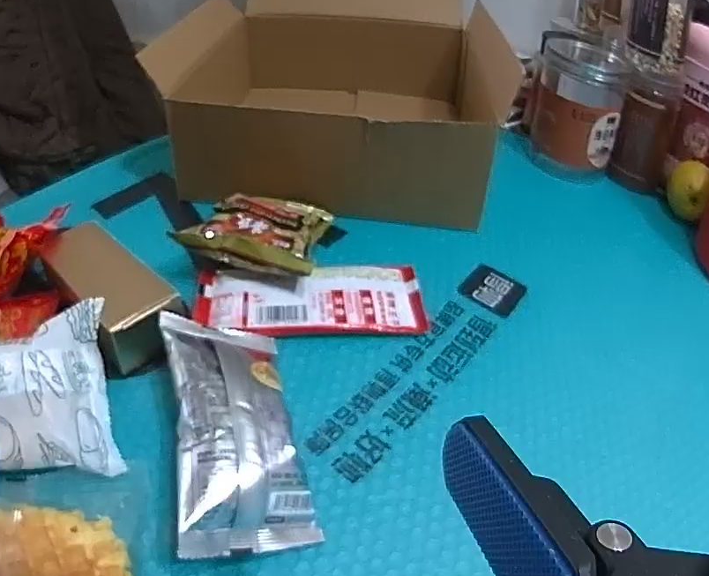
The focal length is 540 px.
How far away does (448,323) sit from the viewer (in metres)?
0.328

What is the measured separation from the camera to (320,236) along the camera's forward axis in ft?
1.248

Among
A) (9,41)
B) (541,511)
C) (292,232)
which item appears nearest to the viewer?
(541,511)

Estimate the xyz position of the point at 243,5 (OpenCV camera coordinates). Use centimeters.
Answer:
(-17.3, -49.3, 84.4)

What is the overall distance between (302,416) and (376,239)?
0.155m

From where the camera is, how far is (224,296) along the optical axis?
31.6cm

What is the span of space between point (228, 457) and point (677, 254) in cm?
38.9

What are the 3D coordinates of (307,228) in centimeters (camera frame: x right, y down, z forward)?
(-2.9, -3.7, 33.9)

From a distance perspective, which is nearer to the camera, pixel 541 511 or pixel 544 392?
pixel 541 511

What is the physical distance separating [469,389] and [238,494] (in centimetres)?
14.2

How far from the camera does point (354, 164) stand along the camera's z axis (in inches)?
14.31

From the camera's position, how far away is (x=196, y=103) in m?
0.343

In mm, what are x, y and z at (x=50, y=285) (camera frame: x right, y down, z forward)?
(-187, 0, 301)

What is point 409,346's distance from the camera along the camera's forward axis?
0.312 meters

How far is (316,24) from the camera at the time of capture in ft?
1.695

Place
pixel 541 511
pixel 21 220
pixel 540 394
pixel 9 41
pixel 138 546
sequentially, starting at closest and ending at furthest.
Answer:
pixel 541 511 < pixel 138 546 < pixel 540 394 < pixel 21 220 < pixel 9 41

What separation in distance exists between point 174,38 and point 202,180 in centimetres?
12.3

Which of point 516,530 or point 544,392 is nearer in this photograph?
point 516,530

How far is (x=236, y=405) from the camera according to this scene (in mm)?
230

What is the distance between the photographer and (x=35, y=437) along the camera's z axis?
20.6 cm

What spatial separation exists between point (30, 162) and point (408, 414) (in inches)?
31.23

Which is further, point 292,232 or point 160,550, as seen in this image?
point 292,232

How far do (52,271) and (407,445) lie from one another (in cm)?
22.4
